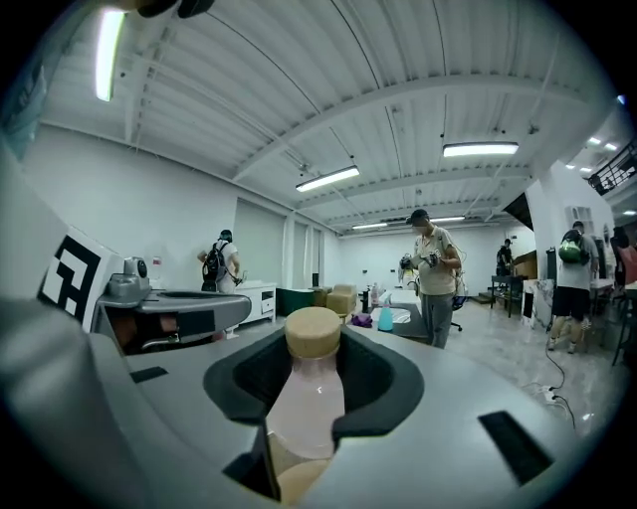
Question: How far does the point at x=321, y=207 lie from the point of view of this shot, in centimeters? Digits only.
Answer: 418.8

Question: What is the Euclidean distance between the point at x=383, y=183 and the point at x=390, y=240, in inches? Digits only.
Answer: 96.3

